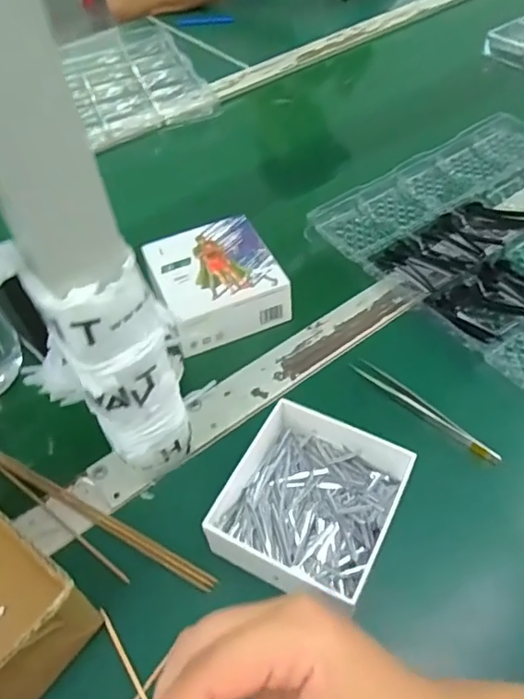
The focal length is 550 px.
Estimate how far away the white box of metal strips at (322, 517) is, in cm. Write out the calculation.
Edge pixels: (343, 421), (273, 587)
True span parallel to the image plane ≈ 11.5 cm
Span in the image = √((343 − 273)² + (587 − 421)²) = 180 px
Distance from the camera = focal length × true span ÷ span in the image = 550 × 11.5 ÷ 180 = 35.1 cm
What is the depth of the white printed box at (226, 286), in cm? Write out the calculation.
Edge pixels: (162, 301), (276, 260)
True span parallel to the image plane ≈ 11.0 cm
Span in the image = √((276 − 162)² + (301 − 260)²) = 121 px
Distance from the camera = focal length × true span ÷ span in the image = 550 × 11.0 ÷ 121 = 50.0 cm
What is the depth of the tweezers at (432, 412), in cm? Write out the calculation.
Edge pixels: (356, 364), (499, 462)
True span parallel to the image plane ≈ 13.2 cm
Span in the image = √((499 − 356)² + (462 − 364)²) = 173 px
Distance from the camera = focal length × true span ÷ span in the image = 550 × 13.2 ÷ 173 = 42.0 cm
